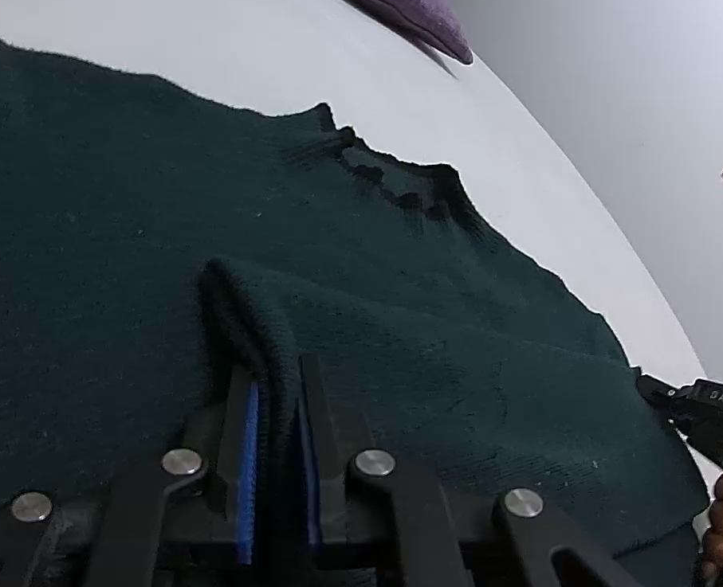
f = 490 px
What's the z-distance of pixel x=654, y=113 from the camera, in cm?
140.5 centimeters
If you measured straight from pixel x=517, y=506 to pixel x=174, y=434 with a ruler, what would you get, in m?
0.077 meters
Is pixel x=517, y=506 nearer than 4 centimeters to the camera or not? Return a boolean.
false
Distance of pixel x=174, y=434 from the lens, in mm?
107 millimeters
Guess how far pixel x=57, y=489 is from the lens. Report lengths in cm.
8.2 centimeters
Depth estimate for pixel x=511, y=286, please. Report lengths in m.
0.275 meters
